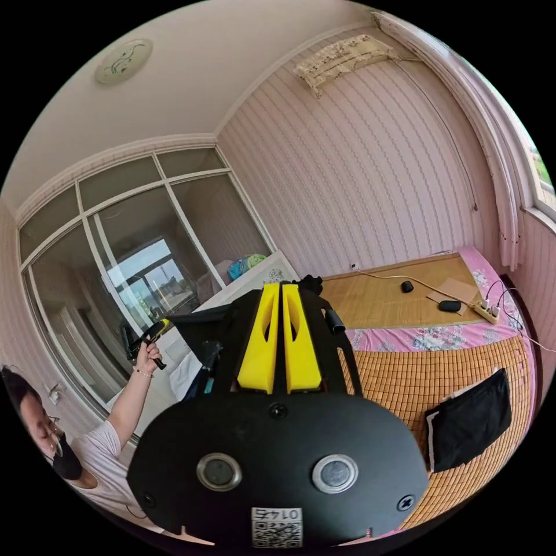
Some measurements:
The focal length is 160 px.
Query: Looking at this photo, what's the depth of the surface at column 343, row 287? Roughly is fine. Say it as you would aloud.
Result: one hundred forty-two centimetres
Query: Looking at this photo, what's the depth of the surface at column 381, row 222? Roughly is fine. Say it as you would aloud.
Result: one hundred seventeen centimetres
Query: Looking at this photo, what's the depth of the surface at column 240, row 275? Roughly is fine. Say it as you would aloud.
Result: one hundred sixty-nine centimetres
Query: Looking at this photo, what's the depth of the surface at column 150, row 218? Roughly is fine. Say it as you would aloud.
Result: one hundred fifteen centimetres
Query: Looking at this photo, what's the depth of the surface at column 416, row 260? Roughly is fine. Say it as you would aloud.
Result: one hundred twelve centimetres
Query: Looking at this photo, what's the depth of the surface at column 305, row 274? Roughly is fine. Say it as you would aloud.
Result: one hundred ninety-four centimetres
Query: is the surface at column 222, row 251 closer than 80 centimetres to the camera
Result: nope
